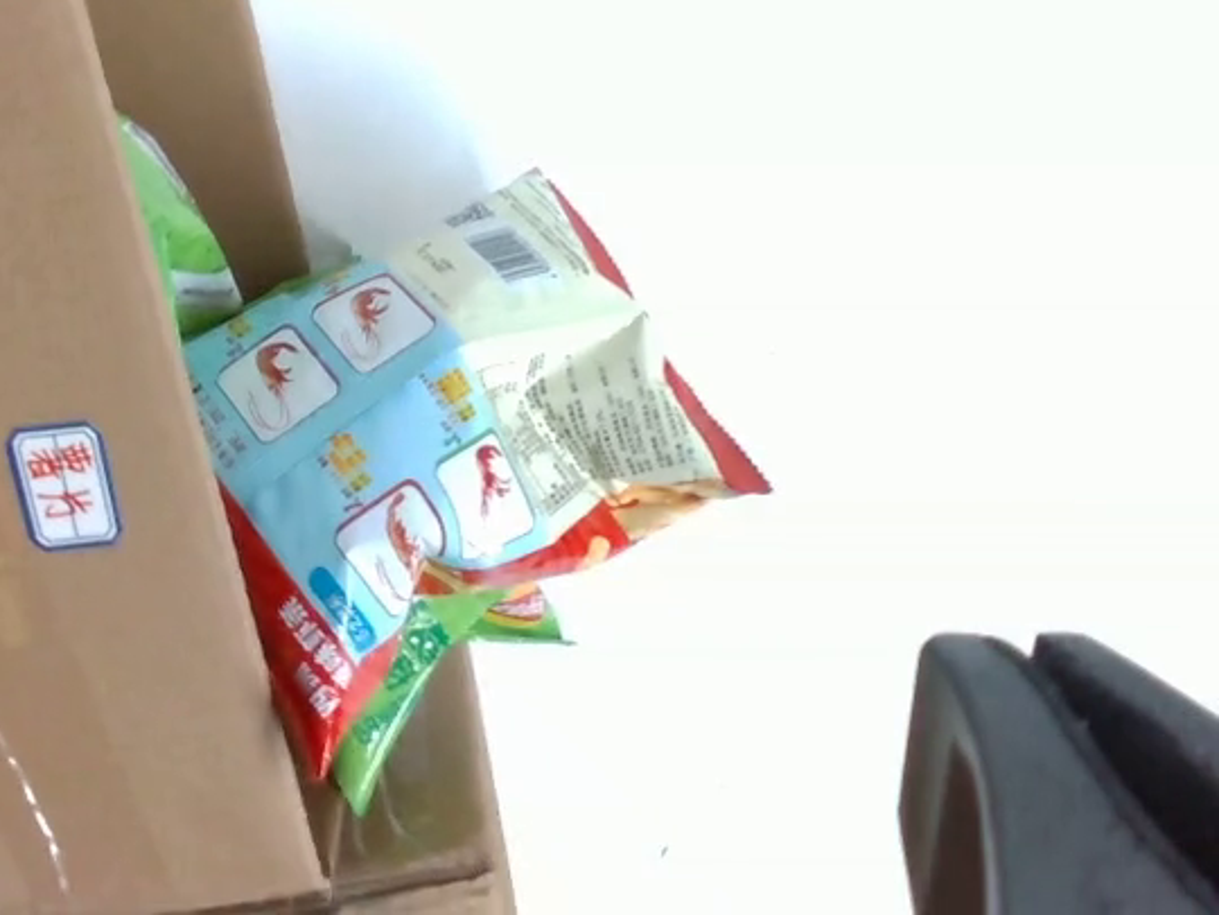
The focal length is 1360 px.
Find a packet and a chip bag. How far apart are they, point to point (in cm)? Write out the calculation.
Packet: pixel (204, 294), depth ≈ 45.2 cm
Chip bag: pixel (448, 416), depth ≈ 41.3 cm
Difference across the image ≈ 9.1 cm
Depth difference = 45.2 - 41.3 = 3.9 cm
Total distance = √(difference across the image² + depth difference²) = √(9.1² + 3.9²) = 9.9 cm
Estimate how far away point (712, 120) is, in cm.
54.5
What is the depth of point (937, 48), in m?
0.536
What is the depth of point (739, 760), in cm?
67.5
